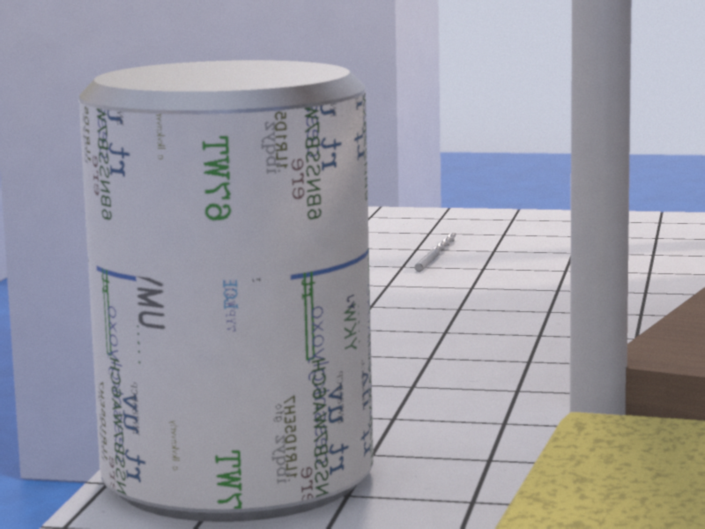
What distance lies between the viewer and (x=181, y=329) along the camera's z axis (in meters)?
0.442

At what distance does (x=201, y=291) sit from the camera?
17.27 inches

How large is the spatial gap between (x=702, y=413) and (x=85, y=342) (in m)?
1.930

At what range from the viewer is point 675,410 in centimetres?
52.4

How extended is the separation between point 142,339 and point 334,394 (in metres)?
0.051

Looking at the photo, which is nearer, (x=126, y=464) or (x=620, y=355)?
(x=126, y=464)

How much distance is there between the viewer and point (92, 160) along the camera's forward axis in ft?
1.476

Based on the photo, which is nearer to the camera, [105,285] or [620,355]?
[105,285]

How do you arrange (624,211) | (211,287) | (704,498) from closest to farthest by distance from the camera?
(704,498) < (211,287) < (624,211)

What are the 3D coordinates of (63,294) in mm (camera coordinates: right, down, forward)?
(-385, 40, 2385)

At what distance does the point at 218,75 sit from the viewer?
1.518 feet

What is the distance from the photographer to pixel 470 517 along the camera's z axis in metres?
0.455

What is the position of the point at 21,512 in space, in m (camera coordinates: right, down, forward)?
(-0.432, 0.324, 2.339)

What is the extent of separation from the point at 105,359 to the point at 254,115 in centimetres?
7.8

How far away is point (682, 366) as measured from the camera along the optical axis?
529 mm

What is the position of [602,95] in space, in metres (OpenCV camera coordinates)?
(0.071, -0.048, 0.506)

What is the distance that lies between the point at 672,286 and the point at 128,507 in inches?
11.54

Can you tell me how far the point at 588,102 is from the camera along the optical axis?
0.508 meters

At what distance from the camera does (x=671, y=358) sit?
53.7 centimetres

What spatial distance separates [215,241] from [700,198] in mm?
3986

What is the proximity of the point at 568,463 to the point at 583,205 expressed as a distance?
143 millimetres

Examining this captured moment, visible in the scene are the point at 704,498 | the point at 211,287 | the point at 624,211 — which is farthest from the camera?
the point at 624,211

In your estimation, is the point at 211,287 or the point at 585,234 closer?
the point at 211,287
